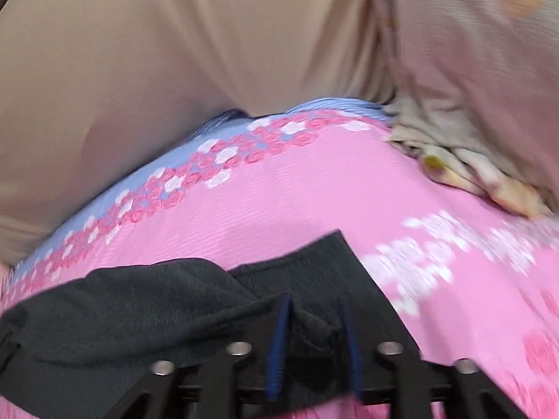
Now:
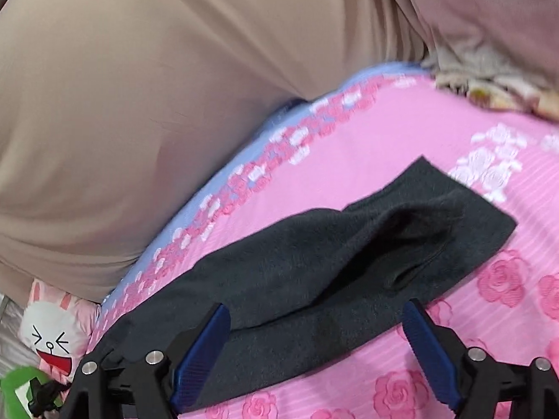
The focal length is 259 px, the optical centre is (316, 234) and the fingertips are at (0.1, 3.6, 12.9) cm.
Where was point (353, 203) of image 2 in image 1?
[247, 264]
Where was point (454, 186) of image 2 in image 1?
[361, 278]
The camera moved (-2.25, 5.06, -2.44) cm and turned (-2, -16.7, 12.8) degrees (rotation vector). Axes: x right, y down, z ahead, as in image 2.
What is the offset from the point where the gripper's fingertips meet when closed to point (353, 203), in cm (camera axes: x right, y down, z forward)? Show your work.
Match in image 1: (247, 264)
Lens distortion: small
Without the rotation = (247, 264) rotated by (2, 16.7, -12.8) degrees = (331, 260)
Disparity in y = 260 - 203 = 57 px
Pixels from centre = 260 - 234 = 26 px
Depth = (focal length * move down - pixels from centre * move ahead) / disparity = (259 * 5.06 - 26 * (-2.44)) / 57 = (1310.54 - (-63.44)) / 57 = 1373.98 / 57 = 24.1 cm
Right of the camera = (x - centre x) * depth / focal length = (353 - 316) * 24.1 / 259 = 3.4 cm
Down from the camera = (y - centre y) * depth / focal length = (203 - 234) * 24.1 / 259 = -2.9 cm
From the fingertips = (right, down, depth) - fingertips = (3.4, -2.9, 24.1) - (0.1, 3.6, 12.9) = (3.3, -6.5, 11.2) cm
Would the fingertips close on that exact spot? no
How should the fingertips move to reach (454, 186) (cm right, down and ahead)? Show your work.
Match in image 1: (361, 278)
Lens distortion: too large to triangulate
Estimated depth: about 18.3 cm
Right of the camera: about 11.0 cm
Down from the camera: about -3.8 cm
From the fingertips = (right, down, depth) - fingertips = (11.0, -3.8, 18.3) - (0.1, 3.6, 12.9) = (10.9, -7.4, 5.4) cm
Would the fingertips close on that exact spot? no
